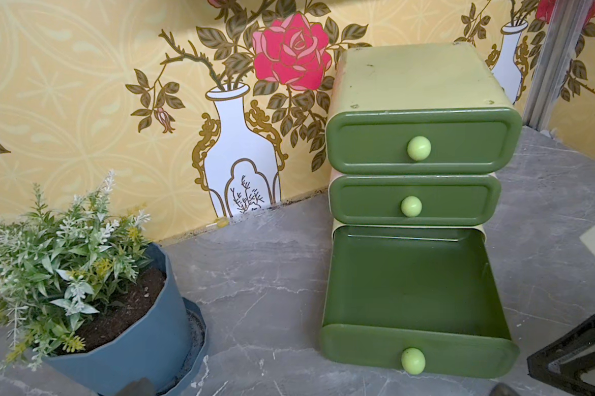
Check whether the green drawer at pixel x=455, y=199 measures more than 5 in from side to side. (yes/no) no
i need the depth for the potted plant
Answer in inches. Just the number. 10.9
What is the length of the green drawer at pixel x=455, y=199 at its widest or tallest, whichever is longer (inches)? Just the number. 7.3
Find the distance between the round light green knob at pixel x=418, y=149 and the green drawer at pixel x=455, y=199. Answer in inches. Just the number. 2.9
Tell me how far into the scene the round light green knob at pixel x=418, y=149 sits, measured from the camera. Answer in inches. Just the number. 13.9
